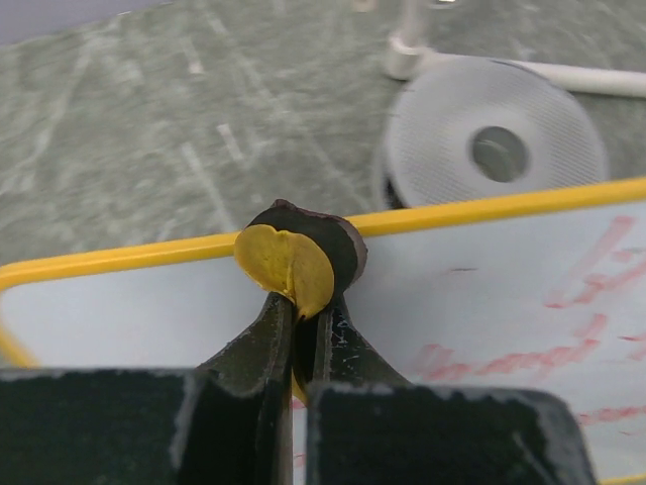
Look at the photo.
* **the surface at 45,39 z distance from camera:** 0.441 m
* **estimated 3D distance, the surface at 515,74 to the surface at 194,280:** 0.375 m
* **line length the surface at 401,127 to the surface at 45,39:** 0.369 m
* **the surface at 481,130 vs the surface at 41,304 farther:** the surface at 481,130
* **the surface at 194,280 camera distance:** 0.148 m
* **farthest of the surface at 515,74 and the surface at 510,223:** the surface at 515,74
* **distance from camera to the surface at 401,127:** 0.370 m
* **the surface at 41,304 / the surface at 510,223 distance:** 0.162 m
